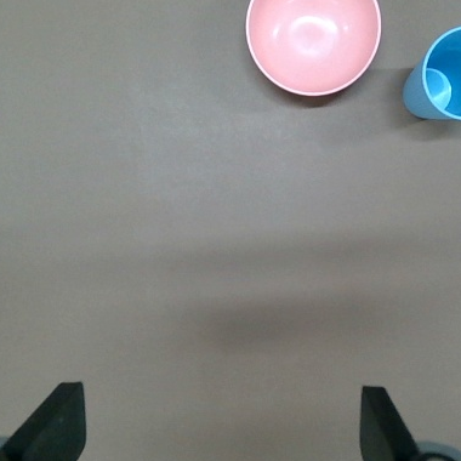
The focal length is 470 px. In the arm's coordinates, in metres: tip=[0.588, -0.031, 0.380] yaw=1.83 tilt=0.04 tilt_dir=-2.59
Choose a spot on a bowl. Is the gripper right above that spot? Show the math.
Bowl: pixel (312, 13)
Spot straight below the gripper: (249, 252)
Offset right in the image ≈ 0.070 m
Offset up in the image ≈ 0.258 m
Image right, in the arm's axes = (cos(yaw), sin(yaw)) = (cos(1.83), sin(1.83)) = (-0.256, 0.967)
Image up, in the arm's axes = (-sin(yaw), cos(yaw)) = (-0.967, -0.256)
Move = offset right × image right + offset up × image up = 0.070 × (-0.256, 0.967) + 0.258 × (-0.967, -0.256) = (-0.267, 0.002) m
New position = tip + move = (0.588, -0.031) + (-0.267, 0.002) = (0.321, -0.029) m
Length of the move = √((-0.267)² + 0.002²) = 0.267 m
Lined up (within 0.02 m)? 0.267 ≥ 0.02, so no
